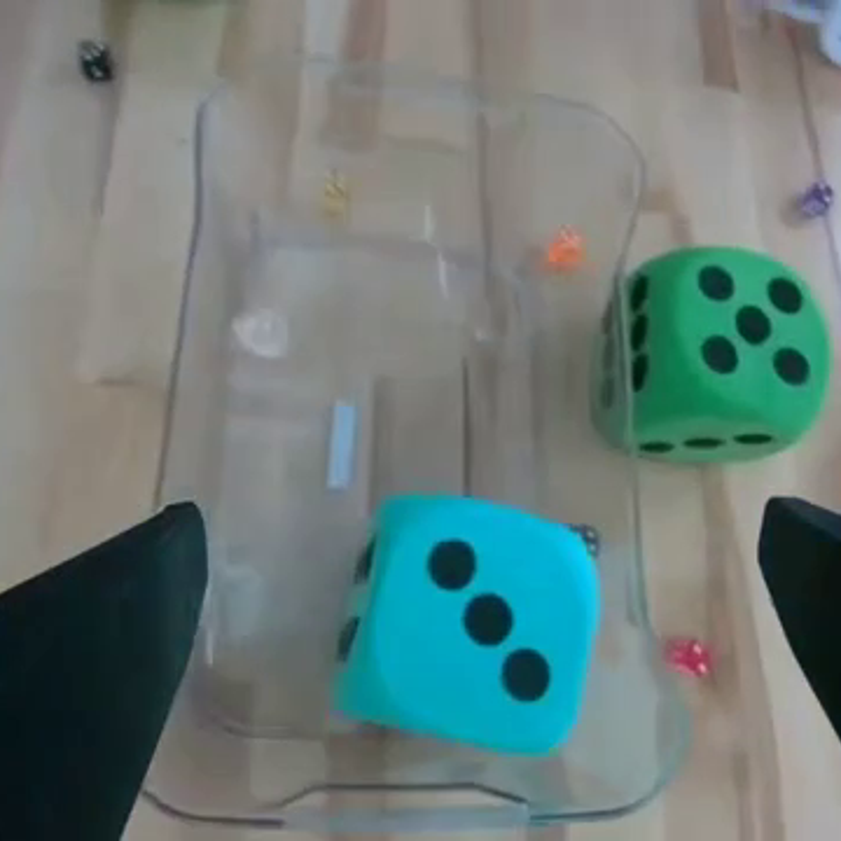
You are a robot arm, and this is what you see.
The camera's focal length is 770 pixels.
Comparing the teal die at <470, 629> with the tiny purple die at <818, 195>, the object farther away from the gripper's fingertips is the tiny purple die.
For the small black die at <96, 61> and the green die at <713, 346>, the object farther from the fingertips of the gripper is the small black die.
